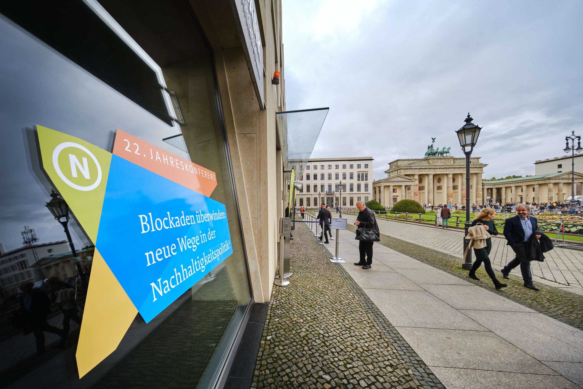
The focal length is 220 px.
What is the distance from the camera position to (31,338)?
720mm

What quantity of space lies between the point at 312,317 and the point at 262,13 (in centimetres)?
464

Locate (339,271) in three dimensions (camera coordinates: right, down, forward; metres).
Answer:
(1.19, 1.92, 5.43)

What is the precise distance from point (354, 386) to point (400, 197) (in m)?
67.8

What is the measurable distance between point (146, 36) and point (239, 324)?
3.04 meters

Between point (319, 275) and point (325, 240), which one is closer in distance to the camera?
point (319, 275)

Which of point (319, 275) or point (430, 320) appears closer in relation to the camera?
point (430, 320)

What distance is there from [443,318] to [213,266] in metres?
3.32

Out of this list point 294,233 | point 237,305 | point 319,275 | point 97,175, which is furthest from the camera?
point 294,233

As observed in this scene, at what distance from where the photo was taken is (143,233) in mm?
1246

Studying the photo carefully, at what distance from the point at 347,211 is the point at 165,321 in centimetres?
4470

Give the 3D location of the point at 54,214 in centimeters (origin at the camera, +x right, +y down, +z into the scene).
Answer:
(-91, 8, 84)

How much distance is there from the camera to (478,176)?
60.3 meters

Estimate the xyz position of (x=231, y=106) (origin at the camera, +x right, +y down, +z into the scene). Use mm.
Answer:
(-863, -1275, 3170)

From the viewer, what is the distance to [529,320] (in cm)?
314

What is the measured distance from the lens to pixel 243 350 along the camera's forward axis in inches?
94.5

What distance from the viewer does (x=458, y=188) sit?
64625 millimetres

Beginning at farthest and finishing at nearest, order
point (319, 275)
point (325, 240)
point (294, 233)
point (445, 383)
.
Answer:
point (294, 233)
point (325, 240)
point (319, 275)
point (445, 383)

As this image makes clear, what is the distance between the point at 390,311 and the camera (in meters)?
3.39

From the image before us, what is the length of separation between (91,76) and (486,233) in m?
6.40

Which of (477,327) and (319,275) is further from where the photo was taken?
(319,275)

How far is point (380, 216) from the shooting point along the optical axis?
27594 mm

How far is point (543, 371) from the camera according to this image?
2172 millimetres
